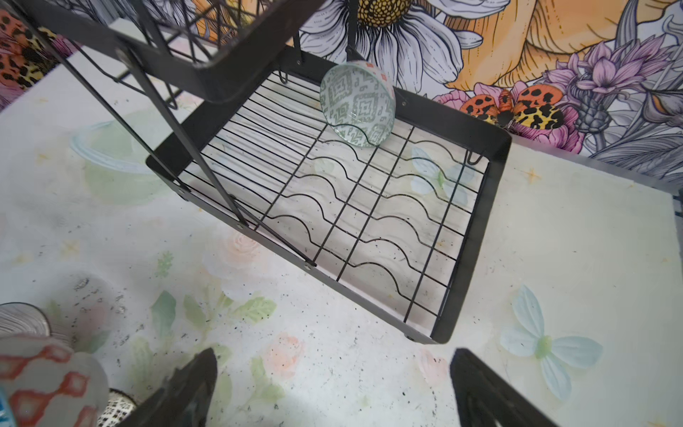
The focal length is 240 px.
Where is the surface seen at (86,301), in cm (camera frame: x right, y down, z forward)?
(-32.2, 9.0, 30.9)

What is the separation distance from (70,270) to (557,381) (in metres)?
0.628

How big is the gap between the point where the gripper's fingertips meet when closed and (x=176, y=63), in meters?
0.137

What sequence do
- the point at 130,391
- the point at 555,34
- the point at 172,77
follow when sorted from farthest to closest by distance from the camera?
the point at 555,34 > the point at 130,391 > the point at 172,77

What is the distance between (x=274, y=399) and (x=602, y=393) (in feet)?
1.219

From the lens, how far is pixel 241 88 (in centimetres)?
11.8

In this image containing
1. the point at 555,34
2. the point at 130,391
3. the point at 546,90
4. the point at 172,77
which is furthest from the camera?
the point at 546,90

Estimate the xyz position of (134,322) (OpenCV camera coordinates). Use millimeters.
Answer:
(-251, 112, 299)

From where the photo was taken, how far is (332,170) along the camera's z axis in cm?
35.5

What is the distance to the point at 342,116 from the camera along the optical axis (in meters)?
0.393

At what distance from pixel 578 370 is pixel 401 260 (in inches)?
9.15

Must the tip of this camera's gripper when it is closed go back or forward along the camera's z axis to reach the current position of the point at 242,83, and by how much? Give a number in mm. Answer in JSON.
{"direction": "forward", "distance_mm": 23}

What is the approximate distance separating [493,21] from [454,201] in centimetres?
23.1

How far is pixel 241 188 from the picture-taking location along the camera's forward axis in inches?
13.92

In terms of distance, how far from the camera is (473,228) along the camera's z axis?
301 mm

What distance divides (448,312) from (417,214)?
4.87 inches

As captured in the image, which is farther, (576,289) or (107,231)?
(107,231)

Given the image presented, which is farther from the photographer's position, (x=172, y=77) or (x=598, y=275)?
(x=598, y=275)

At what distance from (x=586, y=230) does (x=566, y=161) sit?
0.375ft

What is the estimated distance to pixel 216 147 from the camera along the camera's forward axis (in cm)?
37.5

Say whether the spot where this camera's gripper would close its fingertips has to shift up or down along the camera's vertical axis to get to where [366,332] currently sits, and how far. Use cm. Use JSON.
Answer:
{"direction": "down", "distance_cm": 7.1}

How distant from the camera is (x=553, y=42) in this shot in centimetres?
31.5

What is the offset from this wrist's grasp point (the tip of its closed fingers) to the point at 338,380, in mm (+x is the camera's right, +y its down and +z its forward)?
(5, 115, 180)

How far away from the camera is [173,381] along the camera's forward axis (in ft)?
0.245

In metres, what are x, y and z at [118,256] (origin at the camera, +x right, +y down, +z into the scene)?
(-0.300, 0.038, 0.331)

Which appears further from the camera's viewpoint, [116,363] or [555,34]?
[555,34]

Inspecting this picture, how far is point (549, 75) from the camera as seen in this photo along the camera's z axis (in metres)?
0.344
